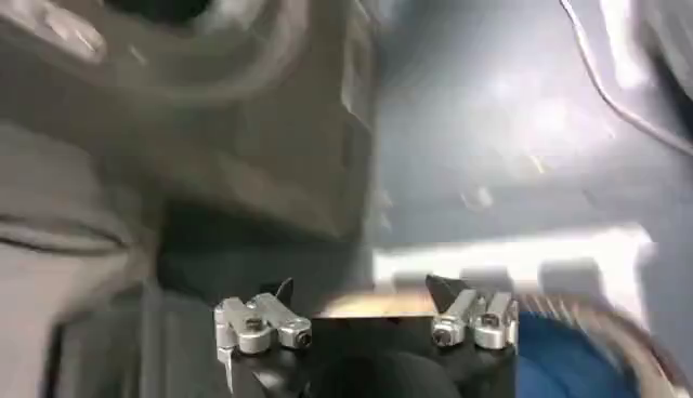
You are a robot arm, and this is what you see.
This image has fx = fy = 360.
From this vantage point, how far off is the grey floor at (520, 141)? -> It's roughly 45.0 cm from the lens.
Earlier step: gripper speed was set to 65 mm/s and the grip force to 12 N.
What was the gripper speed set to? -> 65 mm/s
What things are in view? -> Gripper, grey surface, cable, white slotted object, blue item, large grey-brown object
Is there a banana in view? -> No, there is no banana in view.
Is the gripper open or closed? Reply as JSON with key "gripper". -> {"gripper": "open"}
Which of the two, the spot at (636, 224) or the spot at (558, 306), is further from the camera? -> It's the spot at (636, 224).
